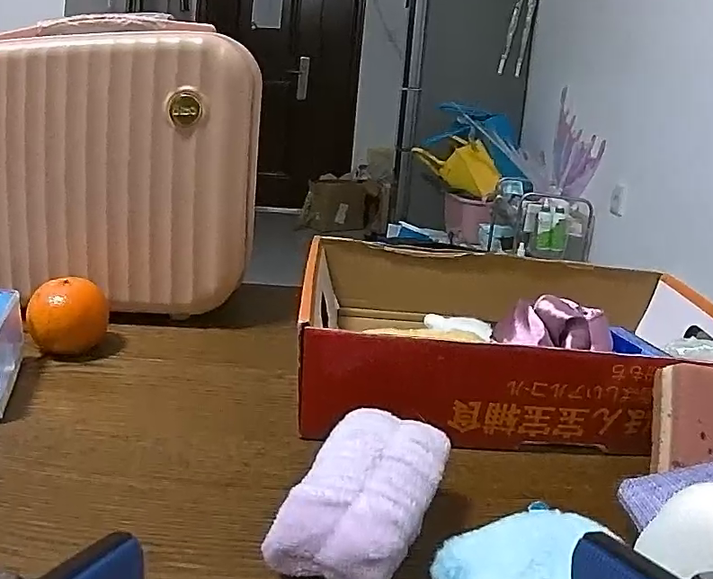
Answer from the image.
Operator: Range to the spot at pixel (658, 1), in meters? Answer in JSON.
Robot: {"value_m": 1.62}
Operator: Range to the spot at pixel (557, 85), in meters? Answer in JSON.
Robot: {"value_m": 2.54}
Operator: Range to the spot at pixel (584, 38), in meters? Answer in JSON.
Robot: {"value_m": 2.23}
Operator: Range to the spot at pixel (561, 305), in meters? Answer in JSON.
Robot: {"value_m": 0.38}
Operator: Range to the spot at pixel (592, 125), in meters? Answer in JSON.
Robot: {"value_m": 2.14}
Operator: Range to the spot at pixel (144, 27), in meters? Answer in JSON.
Robot: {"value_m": 0.53}
Operator: What depth does the camera see the spot at pixel (604, 263) at, in meters? Answer in JSON.
Robot: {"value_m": 1.95}
Operator: How far is the spot at pixel (144, 27) to the spot at pixel (557, 85), in meters? Answer in JSON.
Robot: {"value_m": 2.31}
